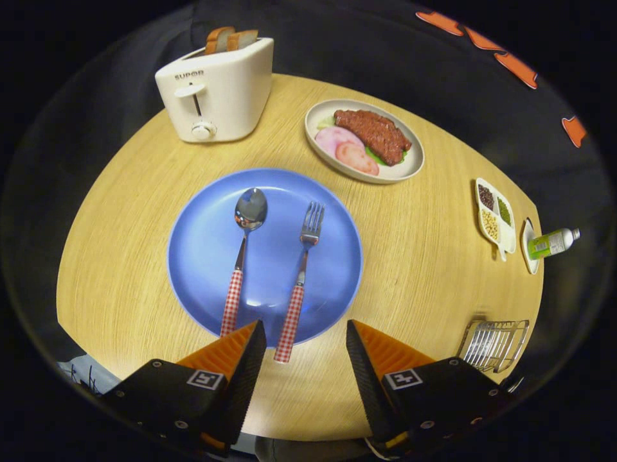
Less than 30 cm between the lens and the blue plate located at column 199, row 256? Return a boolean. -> True
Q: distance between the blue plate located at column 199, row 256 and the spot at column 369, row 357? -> 20.1 cm
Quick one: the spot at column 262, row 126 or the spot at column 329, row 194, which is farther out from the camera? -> The spot at column 262, row 126
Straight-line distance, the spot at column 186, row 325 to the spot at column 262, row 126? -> 35.2 cm
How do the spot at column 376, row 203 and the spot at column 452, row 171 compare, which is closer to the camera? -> The spot at column 376, row 203
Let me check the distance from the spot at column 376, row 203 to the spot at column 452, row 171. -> 23.7 cm
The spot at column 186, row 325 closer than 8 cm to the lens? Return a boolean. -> False
